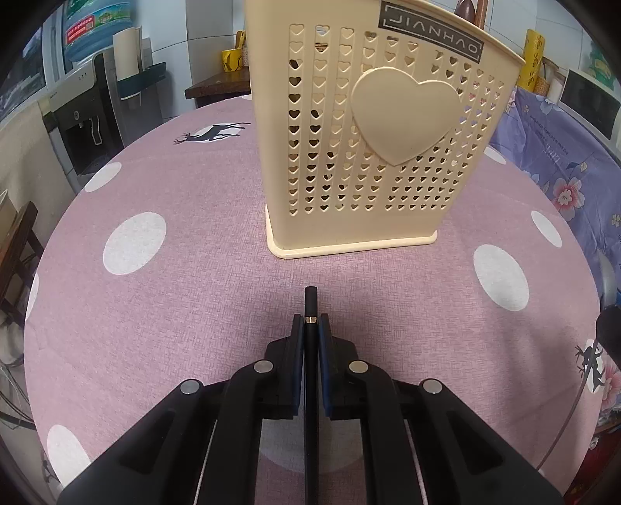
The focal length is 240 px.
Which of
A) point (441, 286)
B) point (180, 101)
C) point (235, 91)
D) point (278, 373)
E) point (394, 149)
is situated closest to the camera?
point (278, 373)

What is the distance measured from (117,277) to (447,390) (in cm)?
21.1

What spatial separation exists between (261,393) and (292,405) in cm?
1.2

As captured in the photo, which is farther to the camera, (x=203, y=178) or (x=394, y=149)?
(x=203, y=178)

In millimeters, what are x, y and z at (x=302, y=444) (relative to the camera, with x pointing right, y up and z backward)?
(-4, -89, -90)

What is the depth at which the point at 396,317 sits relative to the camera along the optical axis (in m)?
0.135

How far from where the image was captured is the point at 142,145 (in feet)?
0.901

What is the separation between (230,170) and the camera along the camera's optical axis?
0.219 metres

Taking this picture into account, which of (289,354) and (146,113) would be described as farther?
(146,113)

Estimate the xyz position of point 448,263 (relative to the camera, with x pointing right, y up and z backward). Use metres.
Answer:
(0.105, -0.003, -0.161)

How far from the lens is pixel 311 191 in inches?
4.67

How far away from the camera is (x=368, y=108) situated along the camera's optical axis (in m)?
0.081

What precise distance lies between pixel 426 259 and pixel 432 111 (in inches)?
4.29

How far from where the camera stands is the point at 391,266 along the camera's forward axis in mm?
157

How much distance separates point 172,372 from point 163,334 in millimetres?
25

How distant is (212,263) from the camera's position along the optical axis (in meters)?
0.152

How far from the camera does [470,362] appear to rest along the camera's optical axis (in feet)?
0.378

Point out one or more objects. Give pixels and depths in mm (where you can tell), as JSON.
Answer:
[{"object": "pink polka-dot tablecloth", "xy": [175, 311], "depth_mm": 129}, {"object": "gold band", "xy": [311, 320]}]
